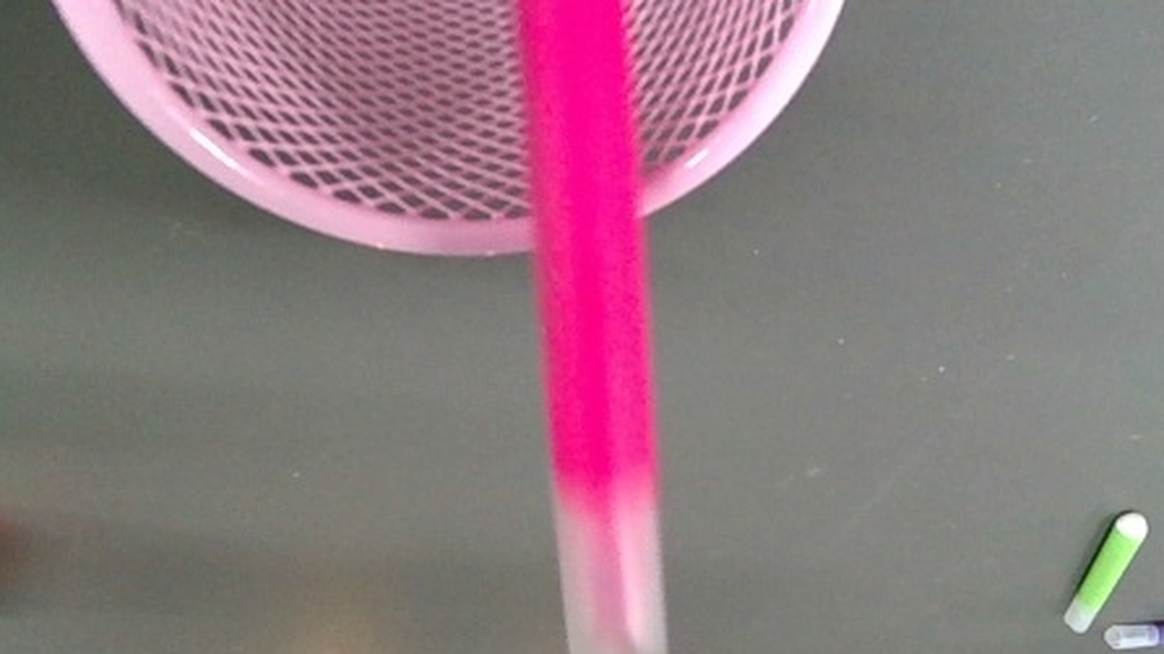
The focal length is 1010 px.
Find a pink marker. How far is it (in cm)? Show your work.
Pixel: (582, 227)
Endpoints: (537, 275), (646, 266)
Span in the image = √((646 − 537)² + (275 − 266)²) = 109 px
True span ≈ 1.3 cm
Depth = focal length × true span / span in the image = 1010 × 1.3 / 109 = 12.0 cm
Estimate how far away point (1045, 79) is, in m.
0.275
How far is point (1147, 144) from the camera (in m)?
0.305
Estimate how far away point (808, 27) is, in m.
0.131
